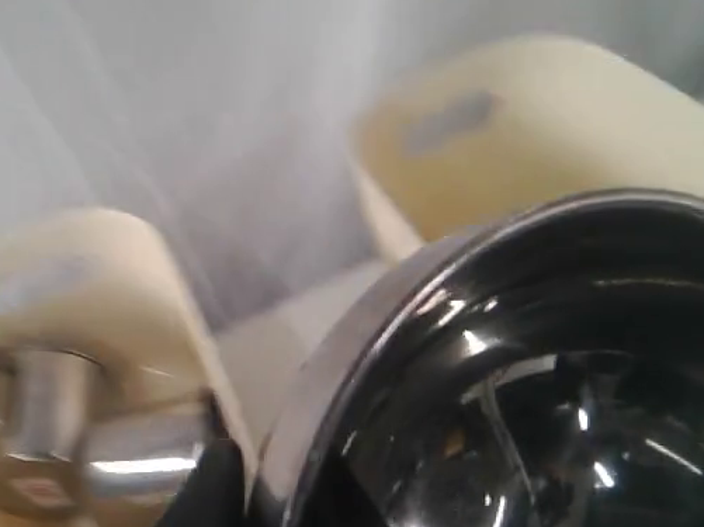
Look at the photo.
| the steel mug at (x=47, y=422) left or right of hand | Left. |
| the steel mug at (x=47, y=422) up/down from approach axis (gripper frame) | 15.3 cm down. |
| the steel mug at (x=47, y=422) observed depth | 44.2 cm. |
